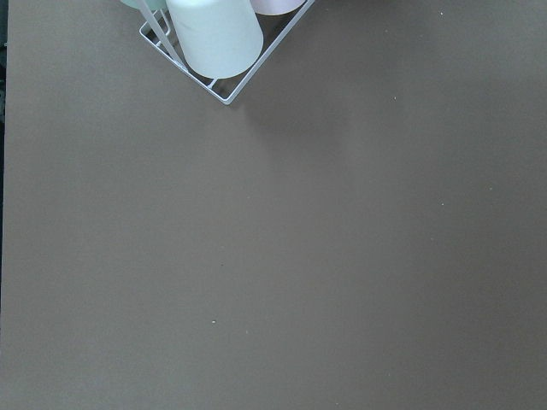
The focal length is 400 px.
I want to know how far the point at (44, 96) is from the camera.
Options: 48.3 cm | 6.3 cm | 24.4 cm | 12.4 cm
48.3 cm

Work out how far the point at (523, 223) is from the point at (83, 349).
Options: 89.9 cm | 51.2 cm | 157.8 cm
51.2 cm

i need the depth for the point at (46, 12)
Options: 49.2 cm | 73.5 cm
49.2 cm

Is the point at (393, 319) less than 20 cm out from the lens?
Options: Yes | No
No

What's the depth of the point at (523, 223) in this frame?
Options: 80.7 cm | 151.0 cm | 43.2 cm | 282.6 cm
43.2 cm

